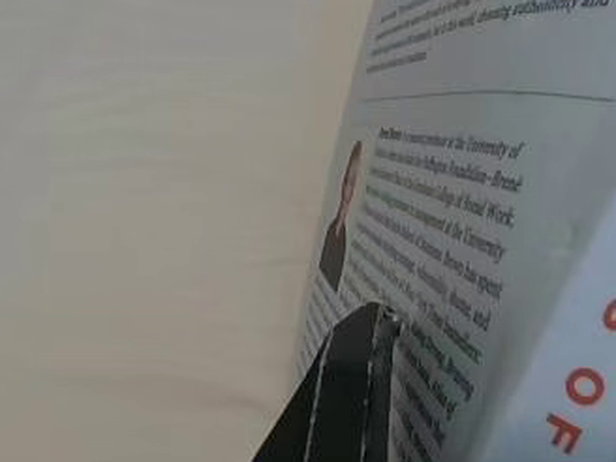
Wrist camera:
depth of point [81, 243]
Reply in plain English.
Point [81, 243] sits about 29.9 centimetres away.
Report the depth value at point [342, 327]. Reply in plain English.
That's 10.3 centimetres.
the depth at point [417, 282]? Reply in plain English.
Roughly 10.8 centimetres.
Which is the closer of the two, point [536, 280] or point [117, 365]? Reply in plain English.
Point [536, 280] is nearer.
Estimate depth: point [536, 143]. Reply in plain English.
Somewhere near 8.5 centimetres.
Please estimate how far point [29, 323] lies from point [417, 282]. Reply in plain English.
Looks like 20.2 centimetres.
